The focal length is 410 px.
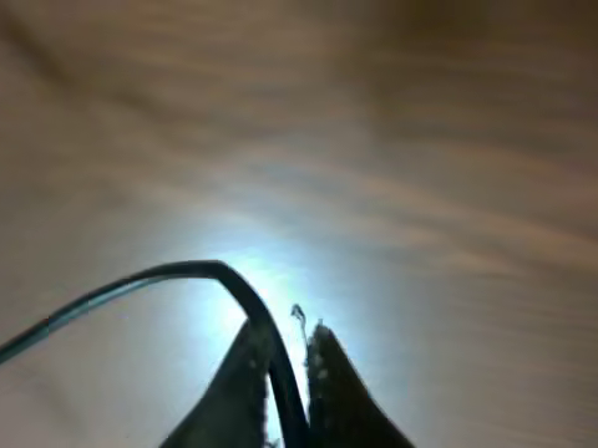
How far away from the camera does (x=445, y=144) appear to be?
6.49 inches

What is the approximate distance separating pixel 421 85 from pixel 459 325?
0.106 meters

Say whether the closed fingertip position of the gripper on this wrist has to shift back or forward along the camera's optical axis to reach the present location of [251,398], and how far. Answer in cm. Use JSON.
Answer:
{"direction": "back", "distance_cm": 2.9}

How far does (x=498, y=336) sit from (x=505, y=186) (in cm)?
6.9

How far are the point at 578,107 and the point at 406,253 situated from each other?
85 millimetres

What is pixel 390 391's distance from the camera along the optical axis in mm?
199

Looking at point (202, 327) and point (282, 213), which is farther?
point (202, 327)

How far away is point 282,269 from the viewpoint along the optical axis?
7.42 inches

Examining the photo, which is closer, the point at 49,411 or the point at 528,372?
the point at 528,372

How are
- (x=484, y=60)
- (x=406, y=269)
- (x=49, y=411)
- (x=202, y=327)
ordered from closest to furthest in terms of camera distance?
(x=484, y=60), (x=406, y=269), (x=202, y=327), (x=49, y=411)

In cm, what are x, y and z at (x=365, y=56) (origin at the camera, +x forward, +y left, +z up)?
(15.9, -2.6, 6.6)

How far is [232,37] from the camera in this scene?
163 millimetres

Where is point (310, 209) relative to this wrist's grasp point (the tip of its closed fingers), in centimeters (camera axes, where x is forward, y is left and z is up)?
(8.4, -0.9, 4.1)

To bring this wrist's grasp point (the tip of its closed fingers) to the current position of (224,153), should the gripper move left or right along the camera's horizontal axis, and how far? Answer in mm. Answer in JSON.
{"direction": "left", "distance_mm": 29}

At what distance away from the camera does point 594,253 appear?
16.9cm

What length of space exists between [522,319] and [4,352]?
0.895 ft

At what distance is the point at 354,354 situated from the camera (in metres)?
0.196

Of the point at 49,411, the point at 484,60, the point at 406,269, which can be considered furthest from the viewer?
the point at 49,411

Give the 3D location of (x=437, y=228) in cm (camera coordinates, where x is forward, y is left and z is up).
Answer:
(17.4, -5.9, -0.2)

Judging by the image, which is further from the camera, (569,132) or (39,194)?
(39,194)

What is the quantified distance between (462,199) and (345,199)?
0.158 feet

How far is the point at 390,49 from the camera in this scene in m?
0.158

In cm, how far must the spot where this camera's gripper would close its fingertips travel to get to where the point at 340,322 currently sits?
10.1

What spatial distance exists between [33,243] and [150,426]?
120 mm

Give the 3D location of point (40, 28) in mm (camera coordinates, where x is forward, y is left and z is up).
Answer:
(172, 114, 86)

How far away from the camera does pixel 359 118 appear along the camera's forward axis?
0.544 feet

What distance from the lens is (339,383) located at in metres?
0.071
